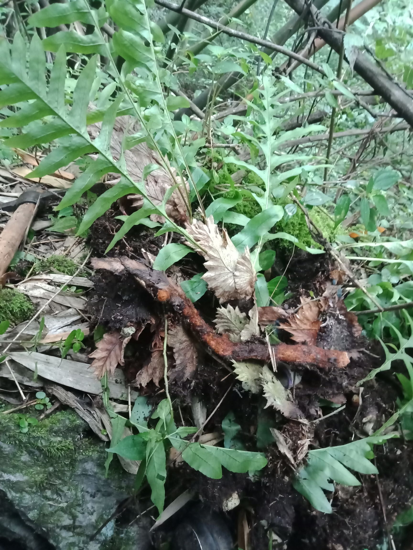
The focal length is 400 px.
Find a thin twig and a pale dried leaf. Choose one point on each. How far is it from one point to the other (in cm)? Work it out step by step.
Thin twig: at (336, 254), depth ≈ 62.0 cm
Pale dried leaf: at (137, 169), depth ≈ 61.3 cm
Offset in the image plane ≈ 33.6 cm
Depth offset = 62.0 - 61.3 = 0.7 cm
Total distance = sqrt(offset in the image plane^2 + depth offset^2) = sqrt(33.6^2 + 0.7^2) = 33.6 cm
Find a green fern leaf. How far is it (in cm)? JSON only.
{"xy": [336, 468], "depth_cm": 52.5}
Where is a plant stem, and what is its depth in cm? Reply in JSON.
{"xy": [167, 366], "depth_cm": 53.5}
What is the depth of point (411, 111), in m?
0.680
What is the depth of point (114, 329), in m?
0.545
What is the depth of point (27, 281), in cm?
64.9
